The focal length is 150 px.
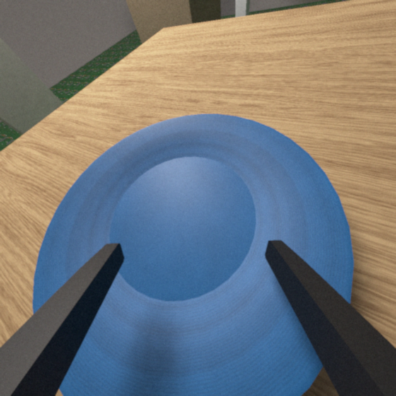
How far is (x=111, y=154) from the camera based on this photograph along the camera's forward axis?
181 mm

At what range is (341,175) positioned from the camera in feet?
0.435

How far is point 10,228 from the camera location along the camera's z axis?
182mm

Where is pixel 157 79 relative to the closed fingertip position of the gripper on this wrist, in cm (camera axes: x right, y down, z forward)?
(-8.5, -28.5, 21.8)

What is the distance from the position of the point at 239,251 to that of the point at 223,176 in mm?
76

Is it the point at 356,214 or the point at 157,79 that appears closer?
the point at 356,214

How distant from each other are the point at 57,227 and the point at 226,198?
0.167 metres

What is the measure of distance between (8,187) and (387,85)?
53.8 centimetres

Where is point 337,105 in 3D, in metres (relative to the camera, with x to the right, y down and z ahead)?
(0.168, -0.112, 0.175)

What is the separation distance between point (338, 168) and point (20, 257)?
33.7 centimetres

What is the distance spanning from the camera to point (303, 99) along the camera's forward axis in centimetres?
19.2

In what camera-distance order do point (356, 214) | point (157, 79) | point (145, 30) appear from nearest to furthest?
point (356, 214) < point (157, 79) < point (145, 30)

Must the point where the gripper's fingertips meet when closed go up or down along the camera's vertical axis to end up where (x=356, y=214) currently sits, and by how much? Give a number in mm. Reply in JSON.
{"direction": "up", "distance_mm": 19}

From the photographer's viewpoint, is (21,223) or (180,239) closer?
(180,239)

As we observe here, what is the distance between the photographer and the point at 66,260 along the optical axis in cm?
12.8

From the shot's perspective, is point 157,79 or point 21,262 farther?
point 157,79

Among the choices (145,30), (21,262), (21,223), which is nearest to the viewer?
(21,262)

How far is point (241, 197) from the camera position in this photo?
137 millimetres

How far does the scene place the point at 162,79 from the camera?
305mm

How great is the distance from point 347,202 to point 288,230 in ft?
0.202

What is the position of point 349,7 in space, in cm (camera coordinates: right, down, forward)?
(30.9, -39.0, 29.8)

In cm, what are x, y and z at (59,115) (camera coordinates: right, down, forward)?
(-30.5, -18.1, 31.9)

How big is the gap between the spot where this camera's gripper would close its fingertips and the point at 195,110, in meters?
0.216

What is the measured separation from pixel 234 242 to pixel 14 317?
204 millimetres

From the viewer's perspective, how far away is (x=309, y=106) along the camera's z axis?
183 mm

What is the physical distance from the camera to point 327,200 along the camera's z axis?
104 mm

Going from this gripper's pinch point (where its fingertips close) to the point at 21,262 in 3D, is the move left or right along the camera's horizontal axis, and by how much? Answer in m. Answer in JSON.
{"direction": "left", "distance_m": 0.185}
